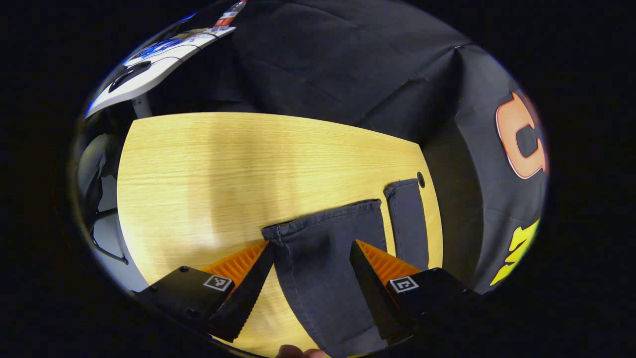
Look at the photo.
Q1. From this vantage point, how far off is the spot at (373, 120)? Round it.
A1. About 63 centimetres

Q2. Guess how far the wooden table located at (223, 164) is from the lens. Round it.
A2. About 13 centimetres

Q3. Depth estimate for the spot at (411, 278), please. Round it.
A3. About 6 centimetres

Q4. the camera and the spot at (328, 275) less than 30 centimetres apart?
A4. Yes

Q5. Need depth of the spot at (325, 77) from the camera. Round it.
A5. About 46 centimetres

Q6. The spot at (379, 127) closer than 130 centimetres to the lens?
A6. Yes

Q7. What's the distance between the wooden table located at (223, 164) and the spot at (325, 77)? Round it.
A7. About 53 centimetres

